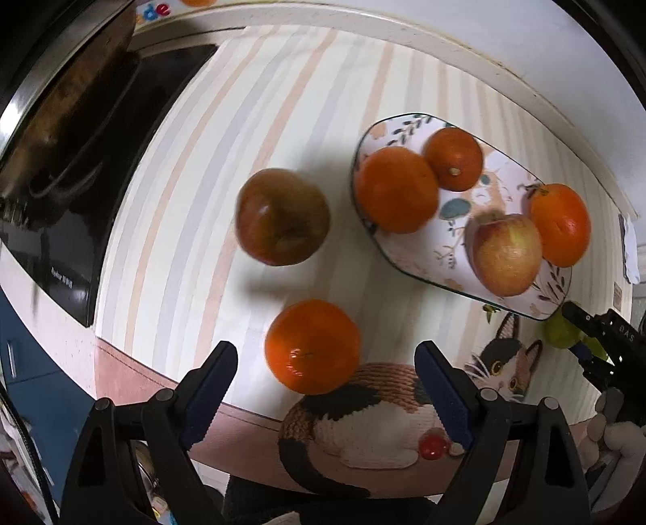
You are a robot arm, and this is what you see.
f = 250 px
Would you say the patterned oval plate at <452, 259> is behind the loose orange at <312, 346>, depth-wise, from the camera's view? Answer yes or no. yes
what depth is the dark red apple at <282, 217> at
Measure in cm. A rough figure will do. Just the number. 14
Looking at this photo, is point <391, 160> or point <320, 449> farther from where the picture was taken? point <320, 449>
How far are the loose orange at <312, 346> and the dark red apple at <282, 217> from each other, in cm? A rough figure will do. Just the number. 8
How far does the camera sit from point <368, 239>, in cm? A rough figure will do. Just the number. 20
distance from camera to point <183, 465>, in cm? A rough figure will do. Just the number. 4
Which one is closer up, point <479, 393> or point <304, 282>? point <479, 393>
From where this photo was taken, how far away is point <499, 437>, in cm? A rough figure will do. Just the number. 5
